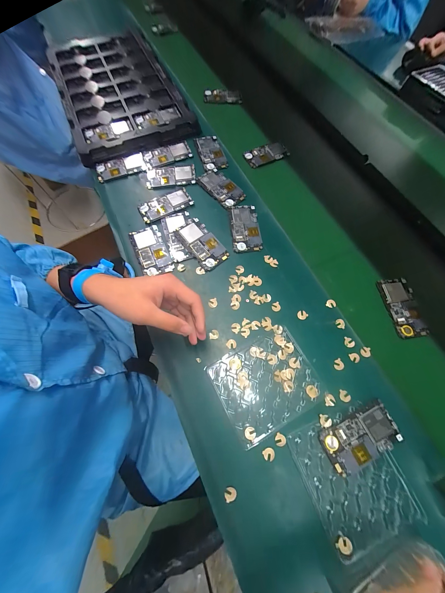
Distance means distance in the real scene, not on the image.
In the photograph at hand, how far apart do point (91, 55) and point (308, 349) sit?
3.680ft

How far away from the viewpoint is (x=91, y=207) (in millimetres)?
1322

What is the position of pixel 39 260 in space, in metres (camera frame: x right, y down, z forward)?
(-0.280, -0.056, 0.330)

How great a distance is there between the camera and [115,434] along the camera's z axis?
1.063ft

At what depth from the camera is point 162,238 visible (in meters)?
0.486

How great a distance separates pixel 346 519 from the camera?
1.031 ft

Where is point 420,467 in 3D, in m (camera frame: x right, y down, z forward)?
(0.309, 0.266, 0.337)

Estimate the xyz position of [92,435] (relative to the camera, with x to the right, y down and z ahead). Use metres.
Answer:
(-0.171, 0.182, 0.284)

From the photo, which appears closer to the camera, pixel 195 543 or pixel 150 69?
pixel 195 543

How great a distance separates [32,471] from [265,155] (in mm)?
749

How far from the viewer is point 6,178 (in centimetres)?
121.0

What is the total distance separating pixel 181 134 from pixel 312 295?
0.566 m

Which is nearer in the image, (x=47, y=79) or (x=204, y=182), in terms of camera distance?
(x=204, y=182)

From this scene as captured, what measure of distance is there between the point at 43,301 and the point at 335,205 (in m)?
0.808

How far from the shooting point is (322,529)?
0.314m

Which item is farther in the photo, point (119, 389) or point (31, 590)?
point (119, 389)

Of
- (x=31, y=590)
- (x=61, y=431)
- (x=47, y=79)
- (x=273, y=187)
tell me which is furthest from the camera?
(x=47, y=79)

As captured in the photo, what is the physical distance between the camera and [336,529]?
1.022ft

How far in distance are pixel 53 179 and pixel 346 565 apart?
1501 millimetres

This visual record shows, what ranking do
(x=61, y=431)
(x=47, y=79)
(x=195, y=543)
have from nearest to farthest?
(x=61, y=431) < (x=195, y=543) < (x=47, y=79)

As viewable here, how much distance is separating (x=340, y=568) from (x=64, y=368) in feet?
1.505

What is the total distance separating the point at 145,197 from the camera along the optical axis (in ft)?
1.764

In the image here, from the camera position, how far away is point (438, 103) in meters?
0.746
